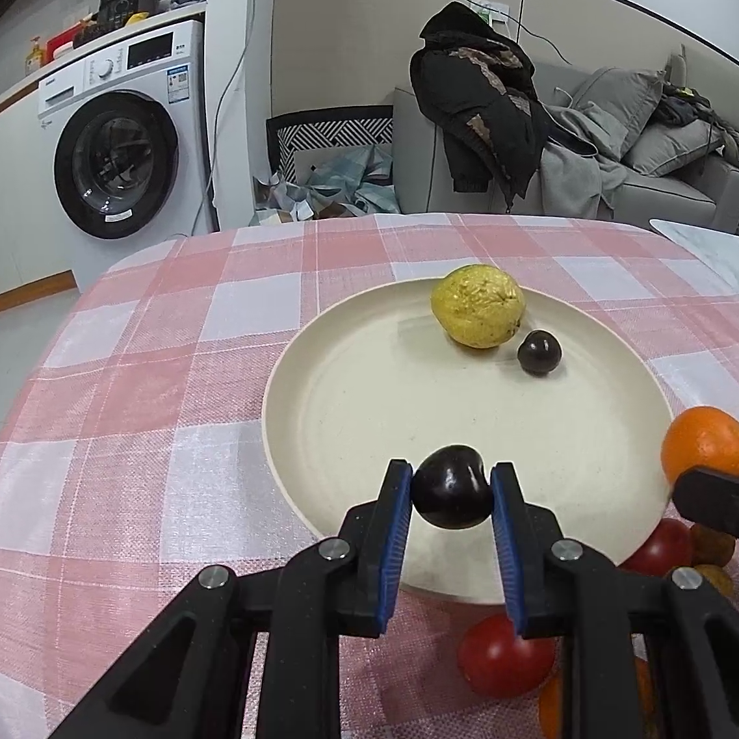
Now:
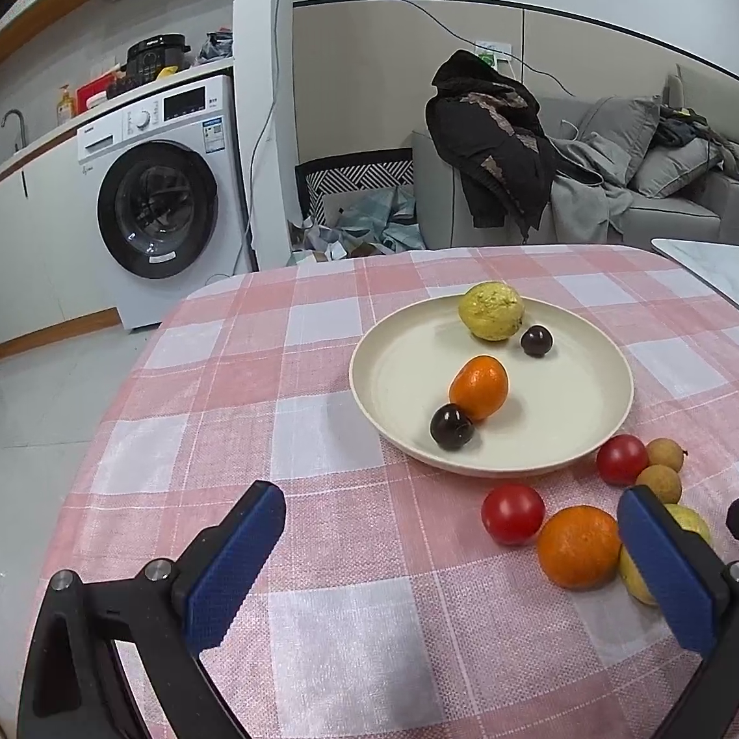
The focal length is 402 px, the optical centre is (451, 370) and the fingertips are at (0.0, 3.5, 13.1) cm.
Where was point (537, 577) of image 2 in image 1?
[533, 734]
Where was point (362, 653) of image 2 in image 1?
out of view
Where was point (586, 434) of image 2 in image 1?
[610, 511]
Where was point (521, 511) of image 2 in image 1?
[519, 660]
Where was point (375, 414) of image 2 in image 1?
[295, 469]
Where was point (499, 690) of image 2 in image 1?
out of view
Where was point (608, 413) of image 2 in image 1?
[639, 472]
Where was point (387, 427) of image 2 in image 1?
[316, 490]
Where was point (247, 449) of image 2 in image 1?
[135, 505]
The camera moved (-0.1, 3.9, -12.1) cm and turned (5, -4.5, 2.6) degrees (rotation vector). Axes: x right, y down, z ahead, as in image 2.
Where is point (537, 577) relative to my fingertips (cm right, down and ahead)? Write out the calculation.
Match in image 1: (533, 734)
Lens distortion: too large to triangulate
Estimated depth ≈ 22.4 cm
Right of the camera ≈ 5.4 cm
Down from the camera ≈ 13.0 cm
Offset = (right, down, depth) − fingertips = (5.4, 13.0, 22.4) − (0.0, 3.5, 13.1) = (5.4, 9.5, 9.3) cm
Between the fingers? no
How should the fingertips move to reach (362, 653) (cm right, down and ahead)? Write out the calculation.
Match in image 1: out of view, so can't triangulate
Estimated depth ≈ 18.2 cm
Right of the camera ≈ -5.1 cm
Down from the camera ≈ 16.1 cm
Offset = (right, down, depth) − fingertips = (-5.1, 16.1, 18.2) − (0.0, 3.5, 13.1) = (-5.1, 12.6, 5.1) cm
Between the fingers? no
